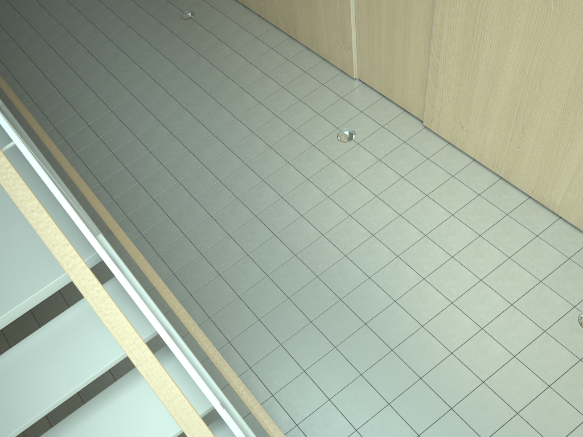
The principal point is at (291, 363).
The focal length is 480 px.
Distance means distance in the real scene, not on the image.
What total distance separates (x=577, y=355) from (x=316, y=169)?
2.91 metres

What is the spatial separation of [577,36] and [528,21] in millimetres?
378

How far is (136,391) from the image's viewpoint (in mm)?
2628

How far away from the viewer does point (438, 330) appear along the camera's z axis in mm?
3871

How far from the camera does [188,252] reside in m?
4.63

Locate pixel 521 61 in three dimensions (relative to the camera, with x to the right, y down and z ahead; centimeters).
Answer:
(167, -218, 350)

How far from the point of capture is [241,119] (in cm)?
529

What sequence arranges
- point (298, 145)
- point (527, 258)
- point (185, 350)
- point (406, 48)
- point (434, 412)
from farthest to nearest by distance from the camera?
point (298, 145) → point (406, 48) → point (527, 258) → point (434, 412) → point (185, 350)

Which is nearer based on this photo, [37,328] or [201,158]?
[37,328]

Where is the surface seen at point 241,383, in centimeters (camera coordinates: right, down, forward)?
(-31, 13, 301)

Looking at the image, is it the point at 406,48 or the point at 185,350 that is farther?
the point at 406,48

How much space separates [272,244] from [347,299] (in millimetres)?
934

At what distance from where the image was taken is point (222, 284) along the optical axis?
4.41 meters

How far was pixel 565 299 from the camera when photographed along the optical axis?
3.80 m

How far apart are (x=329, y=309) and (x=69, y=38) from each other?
5.69 meters

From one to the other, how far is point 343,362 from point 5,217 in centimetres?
251

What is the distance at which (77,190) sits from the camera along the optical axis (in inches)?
207

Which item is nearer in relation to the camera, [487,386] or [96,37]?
[487,386]

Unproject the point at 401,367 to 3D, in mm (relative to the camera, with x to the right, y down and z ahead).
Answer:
(863, 37, 3790)

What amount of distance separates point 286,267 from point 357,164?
1344mm

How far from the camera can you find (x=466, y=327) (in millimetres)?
3842

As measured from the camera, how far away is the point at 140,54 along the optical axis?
6107 mm

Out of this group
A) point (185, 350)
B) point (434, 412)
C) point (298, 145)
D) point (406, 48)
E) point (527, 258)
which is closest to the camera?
point (185, 350)
